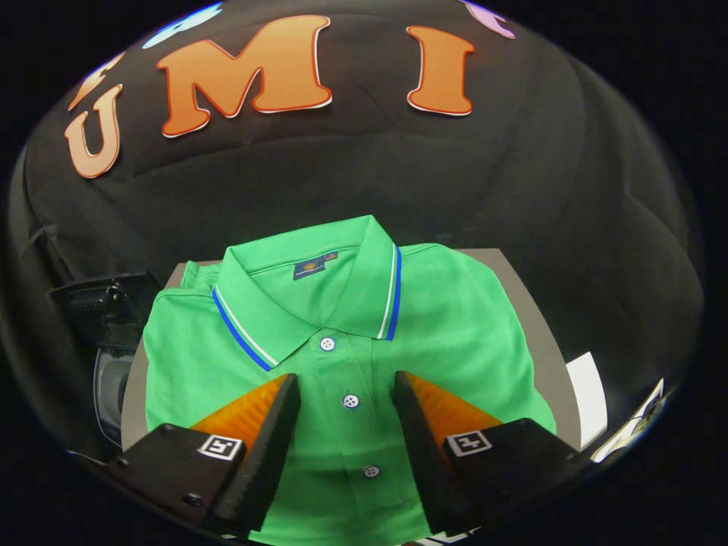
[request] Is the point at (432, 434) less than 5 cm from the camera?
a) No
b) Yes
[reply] a
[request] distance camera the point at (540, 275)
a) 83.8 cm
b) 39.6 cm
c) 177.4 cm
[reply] a
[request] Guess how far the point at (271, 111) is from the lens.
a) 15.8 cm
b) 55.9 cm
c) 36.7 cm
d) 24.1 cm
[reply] c
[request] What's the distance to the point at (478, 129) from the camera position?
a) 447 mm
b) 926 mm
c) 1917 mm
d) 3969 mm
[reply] a
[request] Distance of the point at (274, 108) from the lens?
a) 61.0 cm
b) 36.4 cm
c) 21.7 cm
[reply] b
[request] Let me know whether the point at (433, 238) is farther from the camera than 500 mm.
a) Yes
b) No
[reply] a
